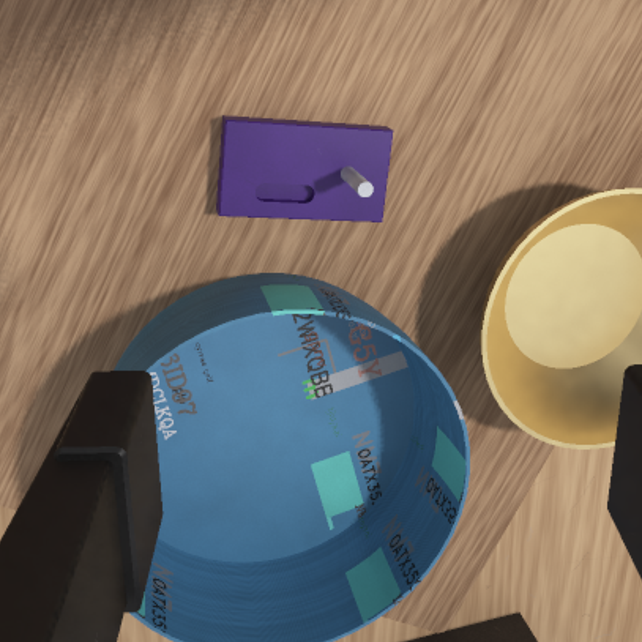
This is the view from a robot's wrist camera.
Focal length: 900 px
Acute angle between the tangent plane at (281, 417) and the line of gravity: 90°
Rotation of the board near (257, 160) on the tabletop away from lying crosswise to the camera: 6°
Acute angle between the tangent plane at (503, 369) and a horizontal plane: 52°
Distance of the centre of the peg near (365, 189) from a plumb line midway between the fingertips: 5 centimetres
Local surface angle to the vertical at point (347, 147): 90°
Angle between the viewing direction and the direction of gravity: 26°
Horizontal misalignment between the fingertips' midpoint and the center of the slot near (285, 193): 3 centimetres
